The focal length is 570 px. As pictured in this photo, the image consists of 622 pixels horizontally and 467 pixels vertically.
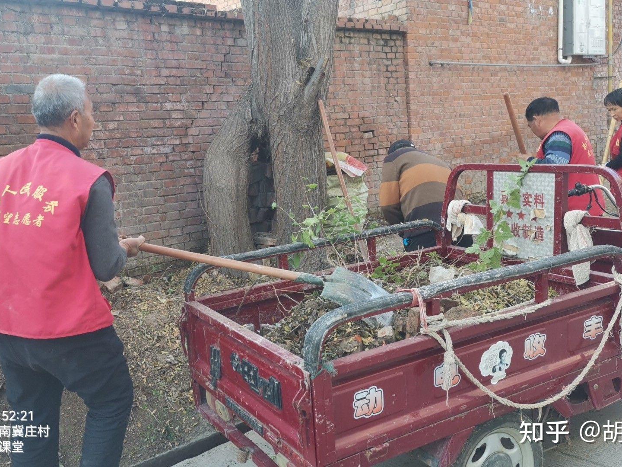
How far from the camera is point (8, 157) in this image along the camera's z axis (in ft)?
7.96

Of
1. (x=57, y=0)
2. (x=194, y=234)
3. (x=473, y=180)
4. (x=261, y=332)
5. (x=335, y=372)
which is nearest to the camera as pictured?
(x=335, y=372)

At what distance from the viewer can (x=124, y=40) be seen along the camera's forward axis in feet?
17.9

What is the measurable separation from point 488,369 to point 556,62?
9278 mm

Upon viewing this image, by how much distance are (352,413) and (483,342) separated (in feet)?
2.35

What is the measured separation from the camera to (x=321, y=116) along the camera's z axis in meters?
5.13

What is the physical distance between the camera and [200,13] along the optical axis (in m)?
5.89

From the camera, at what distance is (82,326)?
2.34 meters

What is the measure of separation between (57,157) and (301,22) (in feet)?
10.3

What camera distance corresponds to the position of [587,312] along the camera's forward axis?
2902 millimetres

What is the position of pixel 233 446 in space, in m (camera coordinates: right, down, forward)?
(-0.50, 1.36, 3.65)

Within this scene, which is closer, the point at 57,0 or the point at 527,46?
the point at 57,0

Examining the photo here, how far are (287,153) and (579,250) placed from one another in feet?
9.25

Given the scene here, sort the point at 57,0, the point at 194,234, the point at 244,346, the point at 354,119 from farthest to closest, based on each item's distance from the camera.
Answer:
the point at 354,119 > the point at 194,234 > the point at 57,0 > the point at 244,346

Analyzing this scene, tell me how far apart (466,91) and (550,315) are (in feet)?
22.1

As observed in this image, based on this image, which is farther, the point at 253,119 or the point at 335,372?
the point at 253,119

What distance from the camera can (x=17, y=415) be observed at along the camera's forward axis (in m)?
2.57

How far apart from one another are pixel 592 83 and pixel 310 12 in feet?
26.8

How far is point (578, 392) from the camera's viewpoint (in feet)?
10.1

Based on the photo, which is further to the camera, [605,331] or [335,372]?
[605,331]

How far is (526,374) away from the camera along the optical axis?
2.71m

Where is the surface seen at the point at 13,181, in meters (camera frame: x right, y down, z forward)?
(-1.25, -0.22, 2.35)

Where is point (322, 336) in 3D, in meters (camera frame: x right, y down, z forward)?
(0.04, 0.36, 2.02)
